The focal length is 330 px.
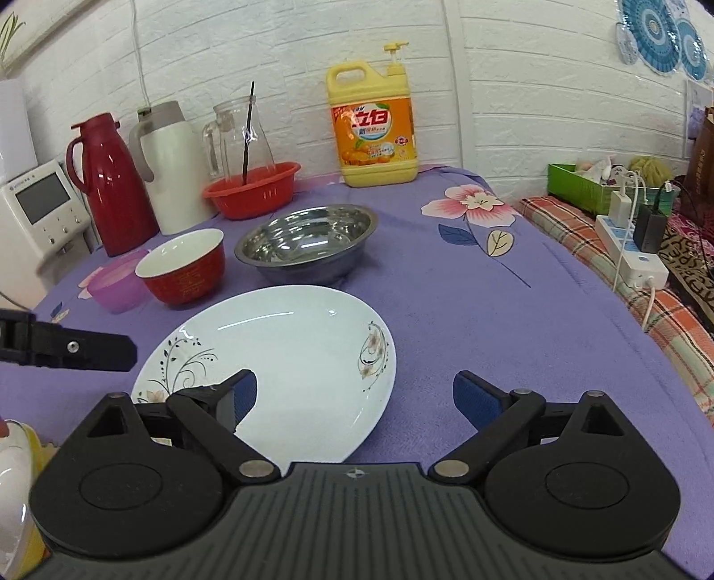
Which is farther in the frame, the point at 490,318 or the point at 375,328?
the point at 490,318

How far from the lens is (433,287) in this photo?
11.10 inches

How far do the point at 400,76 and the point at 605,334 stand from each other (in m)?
0.50

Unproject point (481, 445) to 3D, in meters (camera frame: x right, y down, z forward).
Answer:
(0.027, 0.034, 0.063)

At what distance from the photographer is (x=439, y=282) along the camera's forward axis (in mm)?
287

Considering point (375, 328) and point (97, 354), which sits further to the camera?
point (375, 328)

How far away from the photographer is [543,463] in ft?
0.17

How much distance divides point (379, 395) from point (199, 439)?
11.6 centimetres

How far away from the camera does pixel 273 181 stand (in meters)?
0.50

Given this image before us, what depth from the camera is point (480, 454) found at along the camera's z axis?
0.06m

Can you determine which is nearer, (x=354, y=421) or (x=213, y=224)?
(x=354, y=421)

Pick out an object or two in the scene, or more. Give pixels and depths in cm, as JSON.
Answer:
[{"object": "white jug", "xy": [172, 174], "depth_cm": 50.7}, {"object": "power strip", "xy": [634, 254], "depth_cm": 36.1}, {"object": "yellow detergent bottle", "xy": [373, 130], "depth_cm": 52.0}, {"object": "red thermos", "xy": [107, 183], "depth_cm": 49.7}, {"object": "pink plastic bowl", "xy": [117, 286], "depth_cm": 31.2}, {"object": "steel bowl", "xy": [308, 243], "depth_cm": 35.5}]

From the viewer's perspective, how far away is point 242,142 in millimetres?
504

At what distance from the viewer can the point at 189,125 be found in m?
0.52

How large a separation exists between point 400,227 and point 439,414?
0.27 m

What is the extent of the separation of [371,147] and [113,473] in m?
0.57

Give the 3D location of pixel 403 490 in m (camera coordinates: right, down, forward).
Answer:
(0.008, 0.035, 0.051)

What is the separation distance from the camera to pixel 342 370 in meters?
0.21
